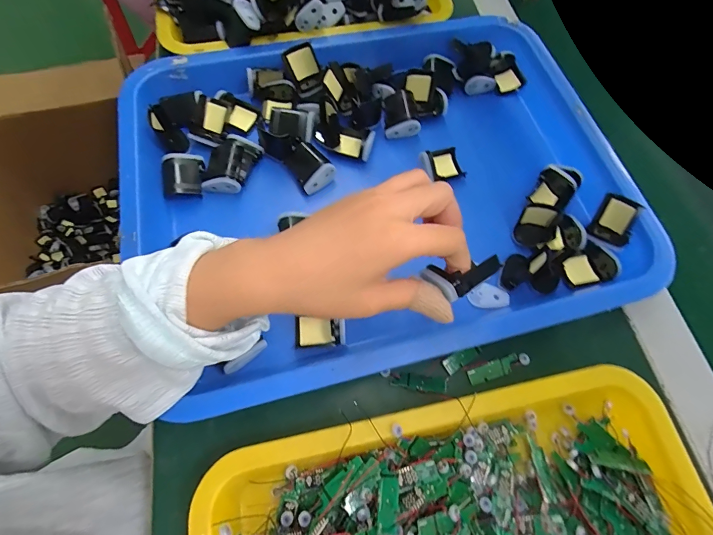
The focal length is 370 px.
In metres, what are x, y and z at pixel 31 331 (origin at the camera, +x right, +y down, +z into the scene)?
(-0.183, 0.036, 0.212)

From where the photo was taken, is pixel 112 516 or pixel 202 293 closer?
pixel 202 293

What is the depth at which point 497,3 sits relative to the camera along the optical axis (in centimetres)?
51.7

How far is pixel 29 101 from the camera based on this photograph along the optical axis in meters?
0.800

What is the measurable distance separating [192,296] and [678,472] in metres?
0.334

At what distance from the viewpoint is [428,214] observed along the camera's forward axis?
20.5 cm

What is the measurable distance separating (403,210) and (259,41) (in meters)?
0.299

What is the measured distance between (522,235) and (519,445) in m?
0.177

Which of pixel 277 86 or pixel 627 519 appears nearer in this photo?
pixel 627 519

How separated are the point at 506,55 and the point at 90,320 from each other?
1.490 ft

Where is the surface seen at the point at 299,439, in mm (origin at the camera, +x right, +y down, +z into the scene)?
(-37, 115, 249)

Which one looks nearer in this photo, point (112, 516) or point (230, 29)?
point (112, 516)

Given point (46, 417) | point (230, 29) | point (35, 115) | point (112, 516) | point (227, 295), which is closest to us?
point (227, 295)

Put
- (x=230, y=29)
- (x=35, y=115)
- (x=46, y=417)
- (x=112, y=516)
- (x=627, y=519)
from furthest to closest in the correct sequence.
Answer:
1. (x=35, y=115)
2. (x=230, y=29)
3. (x=112, y=516)
4. (x=627, y=519)
5. (x=46, y=417)

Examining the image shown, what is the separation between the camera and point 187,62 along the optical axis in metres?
0.361

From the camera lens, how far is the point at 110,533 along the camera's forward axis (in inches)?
10.72

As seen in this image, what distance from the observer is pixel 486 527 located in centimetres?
24.3

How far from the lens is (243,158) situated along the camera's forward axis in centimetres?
34.1

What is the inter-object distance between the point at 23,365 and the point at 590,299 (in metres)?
0.373

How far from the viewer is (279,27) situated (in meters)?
0.385

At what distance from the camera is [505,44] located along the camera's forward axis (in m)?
0.397

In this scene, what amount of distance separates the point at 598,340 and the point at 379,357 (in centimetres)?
20.0

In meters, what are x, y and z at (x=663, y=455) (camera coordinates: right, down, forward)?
(0.215, 0.131, 0.255)
